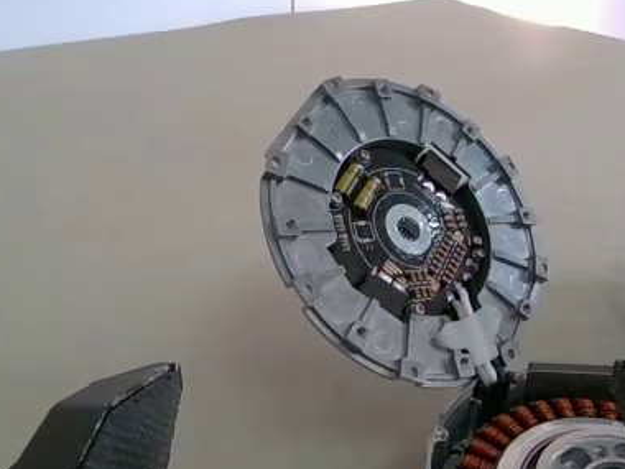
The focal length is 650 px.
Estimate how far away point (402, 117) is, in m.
0.162
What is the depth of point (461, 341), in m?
0.155
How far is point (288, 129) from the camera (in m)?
0.147
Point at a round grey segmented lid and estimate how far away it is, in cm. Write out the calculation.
Position in the image: (400, 221)
Edges: (284, 131), (518, 333)
Span in the image = √((518 - 284)² + (333 - 131)²) = 309 px
Real span ≈ 7.8 cm
Depth = focal length × real span / span in the image = 650 × 7.8 / 309 = 16.4 cm
